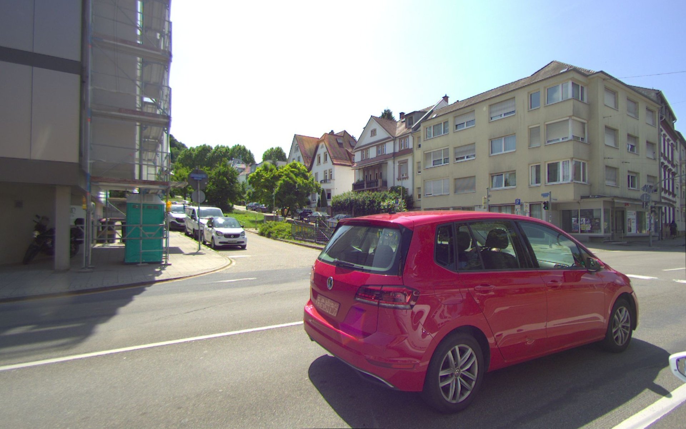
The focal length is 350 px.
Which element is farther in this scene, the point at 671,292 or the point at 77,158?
the point at 77,158

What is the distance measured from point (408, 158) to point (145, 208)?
117 ft

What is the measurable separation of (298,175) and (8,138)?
26.8 m

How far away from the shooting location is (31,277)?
855cm

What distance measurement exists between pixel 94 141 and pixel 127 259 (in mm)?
3675

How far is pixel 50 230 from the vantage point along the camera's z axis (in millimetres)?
11344

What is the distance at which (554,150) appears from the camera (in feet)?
87.1

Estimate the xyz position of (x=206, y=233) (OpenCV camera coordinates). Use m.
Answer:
(-7.18, 0.84, 18.14)

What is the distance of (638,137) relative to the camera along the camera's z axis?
3127 cm

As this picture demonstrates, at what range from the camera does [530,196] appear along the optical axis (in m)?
28.1

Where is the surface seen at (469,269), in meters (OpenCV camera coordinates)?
(1.03, 0.42, 2.94)

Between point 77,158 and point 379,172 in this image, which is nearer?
point 77,158

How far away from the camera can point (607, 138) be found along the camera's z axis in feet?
92.7

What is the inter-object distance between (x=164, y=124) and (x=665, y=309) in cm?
1311

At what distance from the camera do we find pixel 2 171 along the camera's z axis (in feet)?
30.3

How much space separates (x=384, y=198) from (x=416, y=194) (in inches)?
229

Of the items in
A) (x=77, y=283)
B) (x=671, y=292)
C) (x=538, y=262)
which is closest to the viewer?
(x=538, y=262)

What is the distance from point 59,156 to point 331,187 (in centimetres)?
4925

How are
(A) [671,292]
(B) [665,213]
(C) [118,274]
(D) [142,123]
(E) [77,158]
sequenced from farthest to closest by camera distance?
1. (B) [665,213]
2. (D) [142,123]
3. (E) [77,158]
4. (C) [118,274]
5. (A) [671,292]

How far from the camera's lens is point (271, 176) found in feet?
118

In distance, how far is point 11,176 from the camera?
367 inches

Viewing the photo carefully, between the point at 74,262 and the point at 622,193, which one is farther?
the point at 622,193

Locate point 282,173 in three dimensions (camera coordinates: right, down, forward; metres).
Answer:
(-6.09, -4.06, 34.02)
